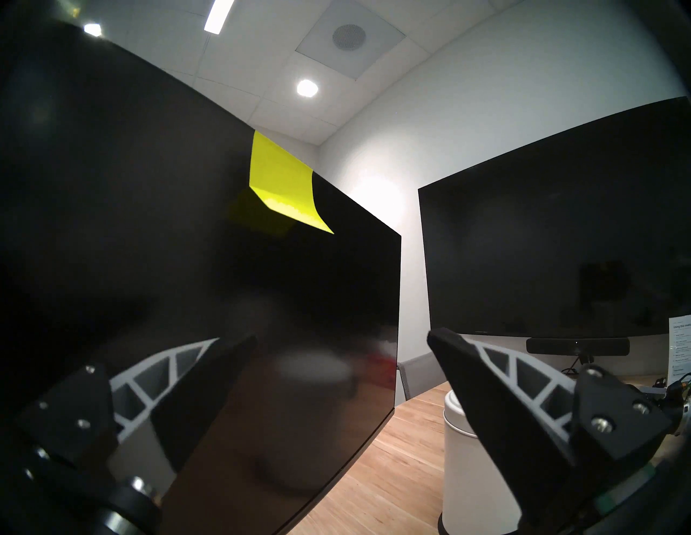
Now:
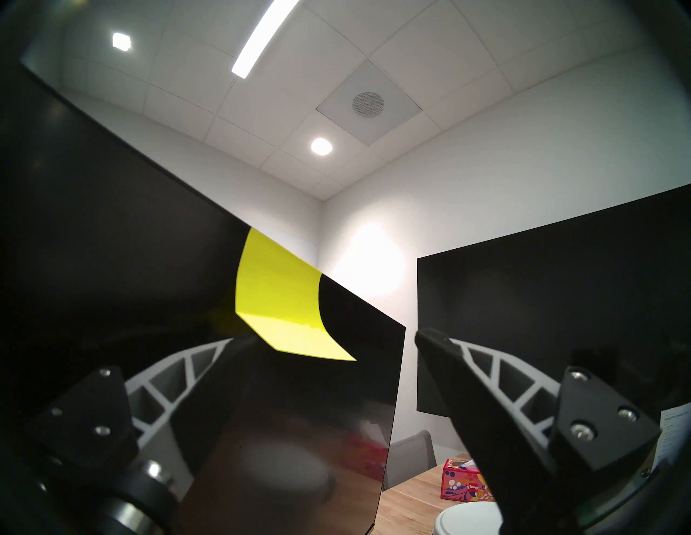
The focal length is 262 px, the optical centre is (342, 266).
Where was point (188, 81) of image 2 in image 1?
[163, 49]
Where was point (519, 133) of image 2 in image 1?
[507, 51]
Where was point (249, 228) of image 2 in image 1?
[253, 128]
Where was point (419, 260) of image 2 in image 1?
[420, 190]
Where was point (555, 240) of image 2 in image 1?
[550, 154]
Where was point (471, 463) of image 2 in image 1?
hidden
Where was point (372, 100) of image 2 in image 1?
[352, 33]
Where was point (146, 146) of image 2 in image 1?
hidden
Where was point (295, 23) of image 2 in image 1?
out of view
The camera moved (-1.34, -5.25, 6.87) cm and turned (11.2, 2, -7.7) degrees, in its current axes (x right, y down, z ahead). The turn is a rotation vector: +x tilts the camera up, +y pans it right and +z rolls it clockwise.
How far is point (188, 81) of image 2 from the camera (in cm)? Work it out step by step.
In image 1: (163, 49)
Lens distortion: too large to triangulate
Estimated depth ≈ 176.8 cm
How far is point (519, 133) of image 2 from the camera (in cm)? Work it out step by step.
In image 1: (507, 51)
Lens distortion: too large to triangulate
Estimated depth ≈ 154.1 cm
